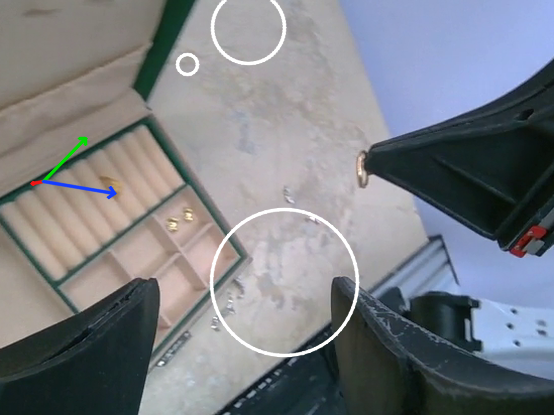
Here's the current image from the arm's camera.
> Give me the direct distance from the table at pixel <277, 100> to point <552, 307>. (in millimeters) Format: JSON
{"result_mm": 563}
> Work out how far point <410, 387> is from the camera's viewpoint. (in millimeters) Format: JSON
{"result_mm": 71}
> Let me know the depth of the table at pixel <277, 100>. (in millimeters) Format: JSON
{"result_mm": 594}
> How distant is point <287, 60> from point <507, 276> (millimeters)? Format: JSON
{"result_mm": 520}
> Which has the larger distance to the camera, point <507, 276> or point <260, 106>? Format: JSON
{"result": "point <507, 276>"}
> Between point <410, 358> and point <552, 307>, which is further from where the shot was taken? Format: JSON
{"result": "point <552, 307>"}
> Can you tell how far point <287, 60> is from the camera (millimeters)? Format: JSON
{"result_mm": 630}
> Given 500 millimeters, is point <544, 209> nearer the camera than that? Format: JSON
{"result": true}
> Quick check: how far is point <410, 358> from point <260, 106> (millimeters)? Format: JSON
{"result_mm": 515}
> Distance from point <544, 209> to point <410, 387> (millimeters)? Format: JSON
{"result_mm": 173}
